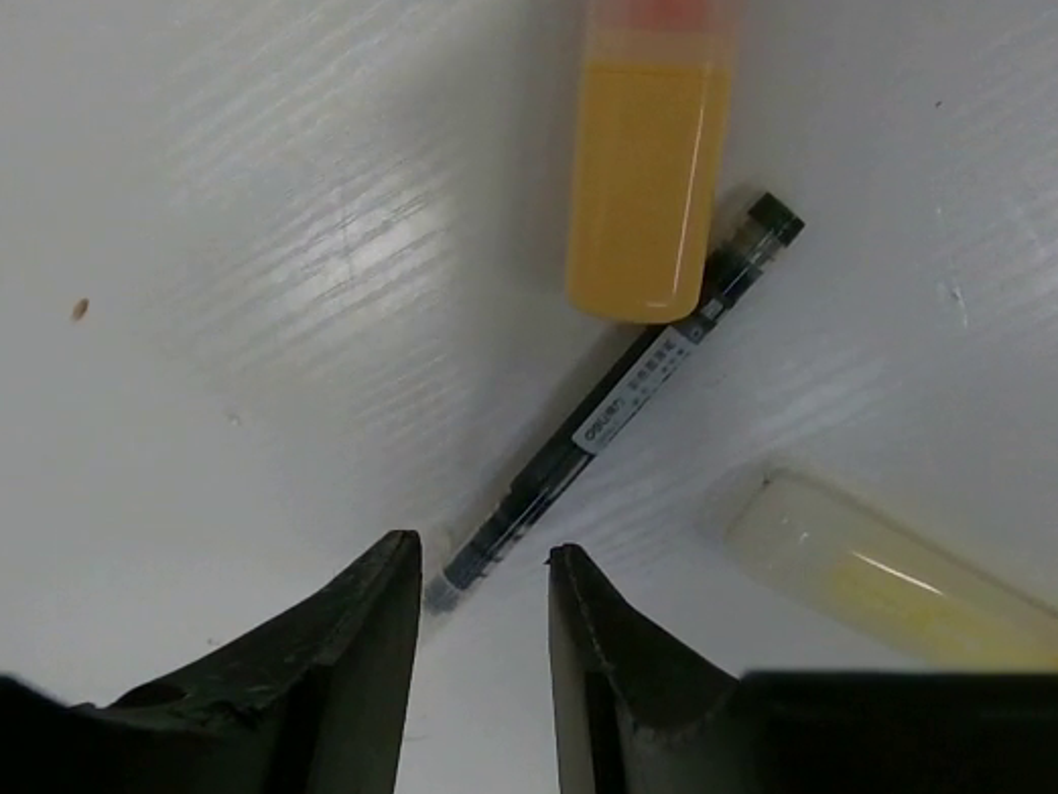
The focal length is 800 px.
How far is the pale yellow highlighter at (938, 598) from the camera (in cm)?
17.5
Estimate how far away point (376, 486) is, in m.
0.18
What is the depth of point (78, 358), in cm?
16.9
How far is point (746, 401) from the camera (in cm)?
16.2
